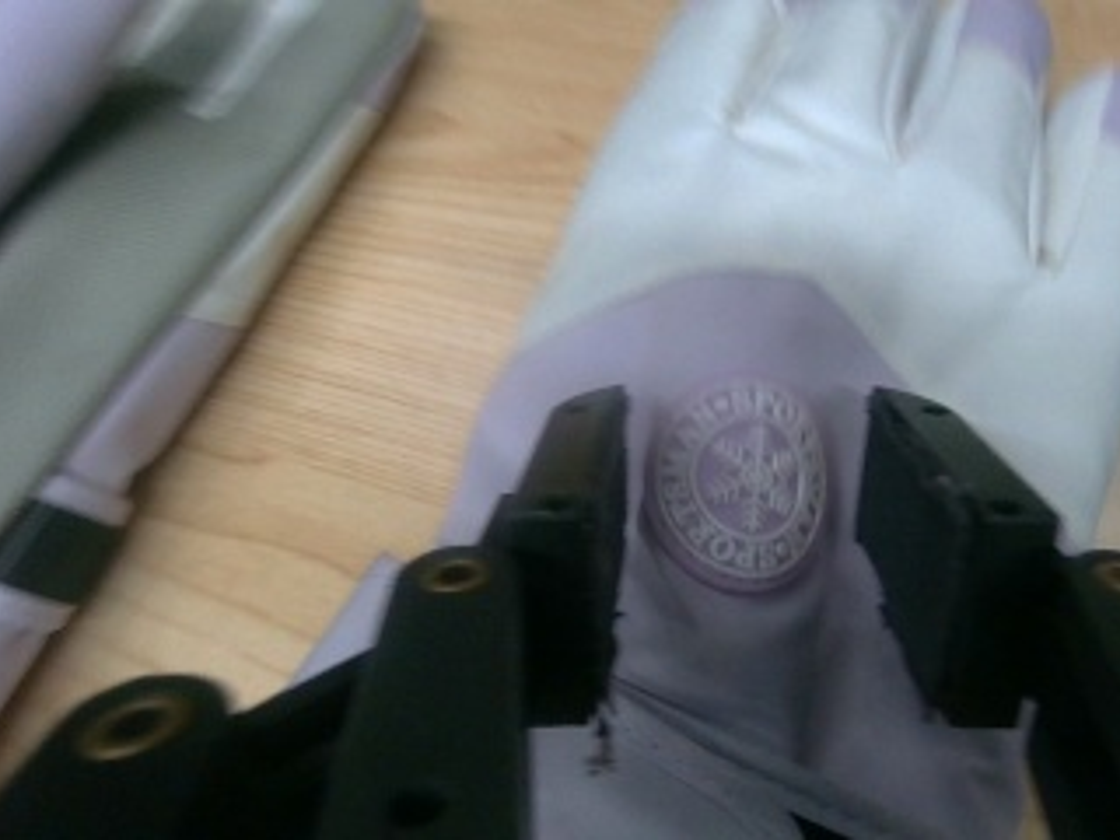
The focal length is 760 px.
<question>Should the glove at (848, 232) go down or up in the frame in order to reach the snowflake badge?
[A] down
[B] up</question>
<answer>A</answer>
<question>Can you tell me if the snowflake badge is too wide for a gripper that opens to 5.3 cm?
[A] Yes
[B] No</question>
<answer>B</answer>
